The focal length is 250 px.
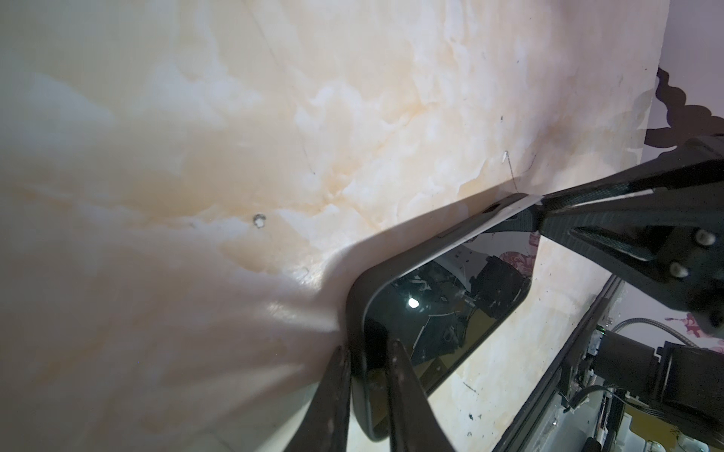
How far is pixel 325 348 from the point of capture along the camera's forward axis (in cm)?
9.2

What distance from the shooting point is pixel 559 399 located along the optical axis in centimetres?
32.1

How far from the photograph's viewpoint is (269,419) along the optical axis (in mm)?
83

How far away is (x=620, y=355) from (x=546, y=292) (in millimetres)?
216

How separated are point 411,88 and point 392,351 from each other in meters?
0.09

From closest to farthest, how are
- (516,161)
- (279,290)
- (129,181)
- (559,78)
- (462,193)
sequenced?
1. (129,181)
2. (279,290)
3. (462,193)
4. (516,161)
5. (559,78)

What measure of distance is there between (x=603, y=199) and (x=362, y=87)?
0.17 metres

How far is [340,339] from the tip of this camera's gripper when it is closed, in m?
0.01

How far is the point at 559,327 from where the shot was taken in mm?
294

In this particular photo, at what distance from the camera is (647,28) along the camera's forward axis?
339mm

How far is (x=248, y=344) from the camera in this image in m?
0.07

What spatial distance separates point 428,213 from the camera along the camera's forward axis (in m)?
0.12

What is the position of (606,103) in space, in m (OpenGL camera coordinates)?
(0.257, 0.112, -0.270)

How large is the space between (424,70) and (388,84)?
20mm

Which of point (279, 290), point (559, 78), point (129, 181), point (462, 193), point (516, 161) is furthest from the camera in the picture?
point (559, 78)

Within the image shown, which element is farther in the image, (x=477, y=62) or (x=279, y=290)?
(x=477, y=62)

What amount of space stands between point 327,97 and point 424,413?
0.279ft

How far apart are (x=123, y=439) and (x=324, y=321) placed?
54 mm

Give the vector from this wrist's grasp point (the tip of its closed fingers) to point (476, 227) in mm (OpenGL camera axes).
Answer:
(54, 46, -29)

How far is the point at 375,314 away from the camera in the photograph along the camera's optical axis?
0.295 ft

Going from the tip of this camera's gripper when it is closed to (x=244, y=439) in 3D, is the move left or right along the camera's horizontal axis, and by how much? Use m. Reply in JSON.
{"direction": "left", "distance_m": 0.037}

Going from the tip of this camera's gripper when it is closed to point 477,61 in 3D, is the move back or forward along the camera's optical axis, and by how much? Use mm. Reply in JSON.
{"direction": "forward", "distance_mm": 27}

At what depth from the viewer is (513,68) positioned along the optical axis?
5.59 inches

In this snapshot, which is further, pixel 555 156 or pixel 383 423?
pixel 555 156

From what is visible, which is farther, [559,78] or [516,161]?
[559,78]

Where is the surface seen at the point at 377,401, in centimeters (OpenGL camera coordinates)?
(0.4, -6.7, -9.7)

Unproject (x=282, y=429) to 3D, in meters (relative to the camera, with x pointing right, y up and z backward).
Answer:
(-0.029, -0.069, -0.087)
